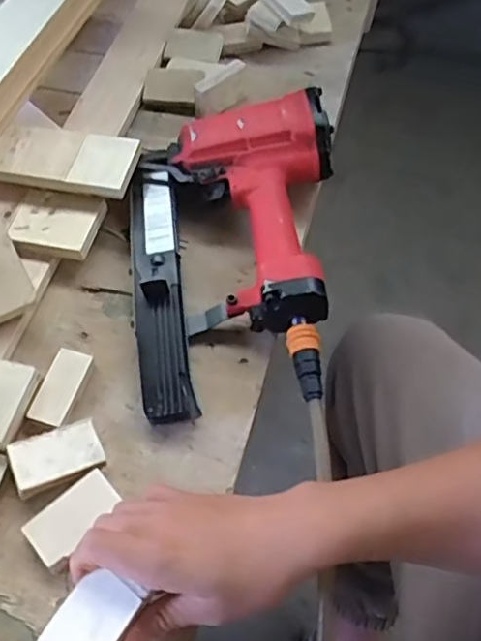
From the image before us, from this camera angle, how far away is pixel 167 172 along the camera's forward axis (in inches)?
25.33

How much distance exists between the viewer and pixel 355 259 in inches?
62.53

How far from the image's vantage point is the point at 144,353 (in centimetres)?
54.2

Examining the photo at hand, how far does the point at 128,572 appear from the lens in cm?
38.0

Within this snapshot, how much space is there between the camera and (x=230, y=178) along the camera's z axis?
628mm

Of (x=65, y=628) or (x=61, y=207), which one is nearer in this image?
(x=65, y=628)

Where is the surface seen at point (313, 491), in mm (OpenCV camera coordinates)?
(49, 116, 421)

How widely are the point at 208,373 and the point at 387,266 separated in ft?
3.62

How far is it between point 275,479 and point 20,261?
0.77 metres

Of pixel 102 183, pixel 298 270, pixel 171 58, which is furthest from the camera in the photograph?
pixel 171 58

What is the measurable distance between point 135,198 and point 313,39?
0.35 m

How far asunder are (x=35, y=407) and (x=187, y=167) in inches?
11.18

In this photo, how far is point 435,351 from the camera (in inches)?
26.89

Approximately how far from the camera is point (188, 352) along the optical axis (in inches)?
22.18

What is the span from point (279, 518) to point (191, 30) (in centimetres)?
65.9

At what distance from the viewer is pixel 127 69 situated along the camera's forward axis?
0.80 meters

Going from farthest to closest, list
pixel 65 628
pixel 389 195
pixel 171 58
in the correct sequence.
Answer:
pixel 389 195 > pixel 171 58 > pixel 65 628

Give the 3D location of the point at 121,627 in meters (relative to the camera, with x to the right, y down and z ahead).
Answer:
(-0.076, 0.196, 0.387)

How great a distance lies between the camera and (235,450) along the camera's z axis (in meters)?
0.51

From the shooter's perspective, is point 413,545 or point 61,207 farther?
point 61,207

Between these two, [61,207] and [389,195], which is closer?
[61,207]

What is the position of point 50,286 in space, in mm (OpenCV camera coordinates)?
(-190, -34, 607)

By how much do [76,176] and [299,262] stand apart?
24.9cm
